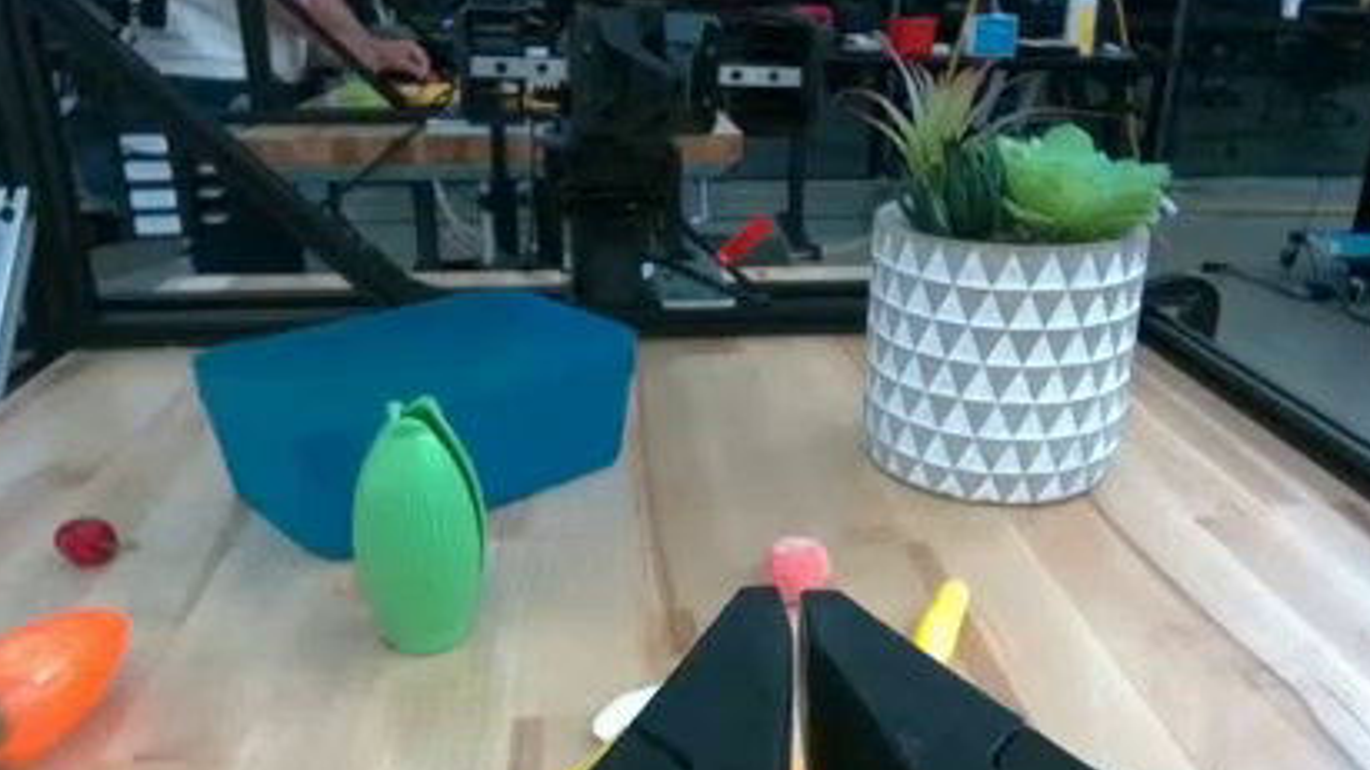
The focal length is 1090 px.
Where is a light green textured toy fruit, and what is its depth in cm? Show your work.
Position in the image: (421, 531)
Opposite edges: (420, 401), (420, 651)
Apparent size = 651 - 401 = 250 px
Real size ≈ 9.1 cm
Distance = focal length · real size / apparent size = 1090 · 9.1 / 250 = 39.7 cm
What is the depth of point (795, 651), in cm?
9.3
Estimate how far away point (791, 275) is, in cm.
81.0
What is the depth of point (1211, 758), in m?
0.350
